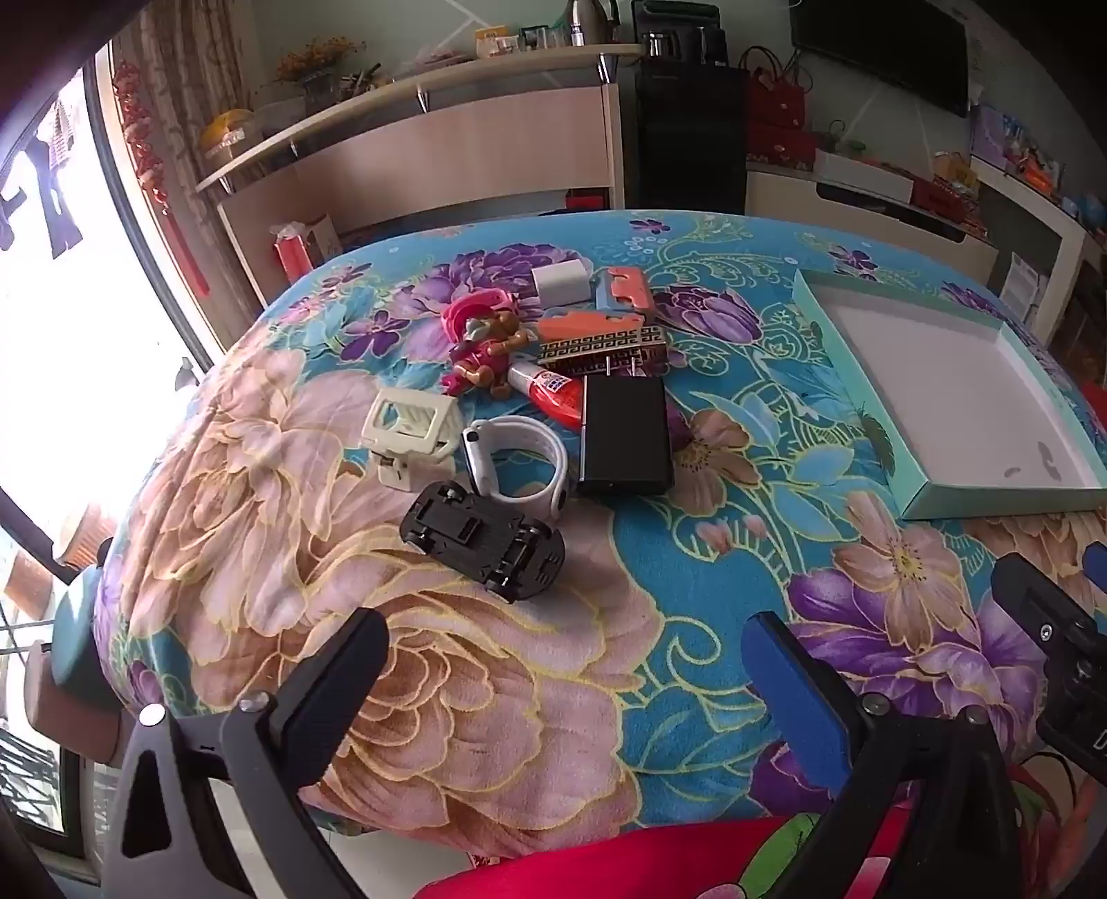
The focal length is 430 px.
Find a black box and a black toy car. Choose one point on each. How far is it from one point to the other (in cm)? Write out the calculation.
Black box: at (624, 435), depth ≈ 18.2 cm
Black toy car: at (513, 554), depth ≈ 16.9 cm
Offset in the image plane ≈ 6.8 cm
Depth offset = 18.2 − 16.9 = 1.3 cm
Straight-line distance = √(offset in the image plane² + depth offset²) = √(6.8² + 1.3²) = 6.9 cm
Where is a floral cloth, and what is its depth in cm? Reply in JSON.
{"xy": [593, 709], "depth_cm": 14.6}
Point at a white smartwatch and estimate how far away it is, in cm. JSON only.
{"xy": [509, 432], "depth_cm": 21.7}
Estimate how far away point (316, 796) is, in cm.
12.7
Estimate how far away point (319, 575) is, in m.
0.194
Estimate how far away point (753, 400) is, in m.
0.233
